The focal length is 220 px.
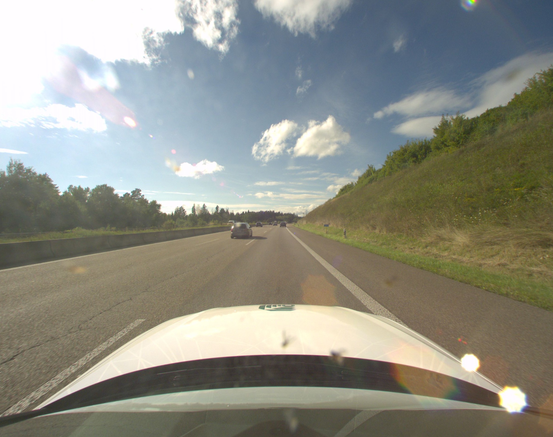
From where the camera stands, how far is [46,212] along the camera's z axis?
5361 cm

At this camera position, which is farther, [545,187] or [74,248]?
[74,248]

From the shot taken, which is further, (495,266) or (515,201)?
(515,201)

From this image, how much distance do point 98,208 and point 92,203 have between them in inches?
396

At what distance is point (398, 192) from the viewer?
82.4 feet

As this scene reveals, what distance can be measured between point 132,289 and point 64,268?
4765 millimetres

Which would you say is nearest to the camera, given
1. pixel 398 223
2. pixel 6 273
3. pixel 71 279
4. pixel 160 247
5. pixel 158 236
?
pixel 71 279

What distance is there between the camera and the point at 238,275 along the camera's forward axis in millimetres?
6298

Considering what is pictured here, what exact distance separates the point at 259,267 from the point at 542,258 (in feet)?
28.6

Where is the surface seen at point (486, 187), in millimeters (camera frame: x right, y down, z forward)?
(12096, -1738, 12903)

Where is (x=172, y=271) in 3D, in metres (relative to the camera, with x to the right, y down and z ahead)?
(-3.37, 1.70, 7.08)

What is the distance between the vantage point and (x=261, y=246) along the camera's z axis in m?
14.0

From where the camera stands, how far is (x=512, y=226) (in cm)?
817

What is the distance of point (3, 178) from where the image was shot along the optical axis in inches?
1936

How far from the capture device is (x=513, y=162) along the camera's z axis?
13787 millimetres

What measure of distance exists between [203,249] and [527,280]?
41.0 ft

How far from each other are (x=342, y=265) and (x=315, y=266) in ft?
3.08

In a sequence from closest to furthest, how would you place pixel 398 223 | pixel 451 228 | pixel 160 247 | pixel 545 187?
pixel 545 187 → pixel 451 228 → pixel 160 247 → pixel 398 223

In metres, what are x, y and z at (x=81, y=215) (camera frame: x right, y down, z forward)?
(-52.35, -0.70, 58.45)

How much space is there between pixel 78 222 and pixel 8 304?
229ft

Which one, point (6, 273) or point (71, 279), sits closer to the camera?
point (71, 279)

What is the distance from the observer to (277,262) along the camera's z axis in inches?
326

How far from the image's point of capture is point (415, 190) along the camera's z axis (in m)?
22.5
